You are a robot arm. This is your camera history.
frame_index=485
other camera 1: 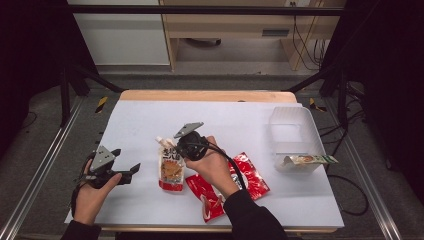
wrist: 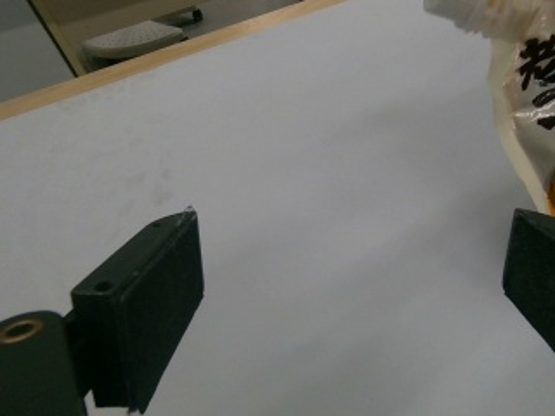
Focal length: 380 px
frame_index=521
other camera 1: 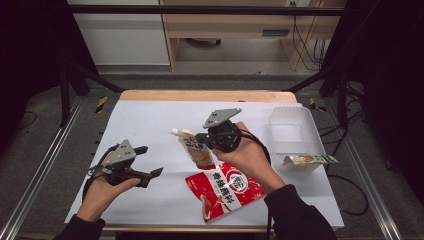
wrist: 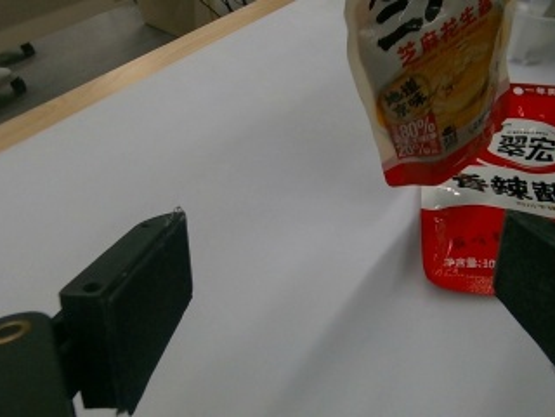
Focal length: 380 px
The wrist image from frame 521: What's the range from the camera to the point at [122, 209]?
~0.296 metres
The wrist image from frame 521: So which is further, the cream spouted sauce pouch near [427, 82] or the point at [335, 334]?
The point at [335, 334]
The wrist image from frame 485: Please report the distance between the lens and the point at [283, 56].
~0.349 metres
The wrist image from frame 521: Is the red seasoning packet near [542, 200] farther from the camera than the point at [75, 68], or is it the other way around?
The point at [75, 68]
